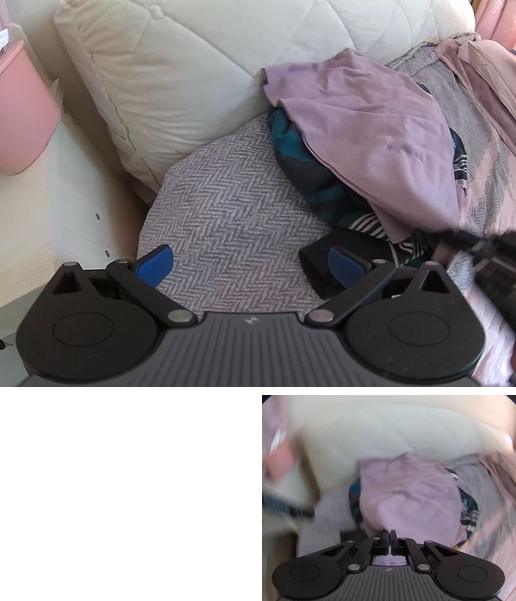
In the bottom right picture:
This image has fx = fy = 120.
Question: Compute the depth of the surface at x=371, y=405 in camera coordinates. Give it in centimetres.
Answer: Somewhere near 34.6 cm.

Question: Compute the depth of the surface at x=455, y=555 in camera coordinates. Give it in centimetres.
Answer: Somewhere near 6.7 cm.

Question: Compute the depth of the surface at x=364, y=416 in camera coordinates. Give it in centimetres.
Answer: Somewhere near 35.5 cm.

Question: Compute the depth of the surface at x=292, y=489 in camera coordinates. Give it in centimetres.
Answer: Somewhere near 36.8 cm.

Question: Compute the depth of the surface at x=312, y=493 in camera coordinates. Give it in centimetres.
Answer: Somewhere near 56.6 cm.

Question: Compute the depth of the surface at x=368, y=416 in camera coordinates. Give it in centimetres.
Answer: Somewhere near 35.8 cm.

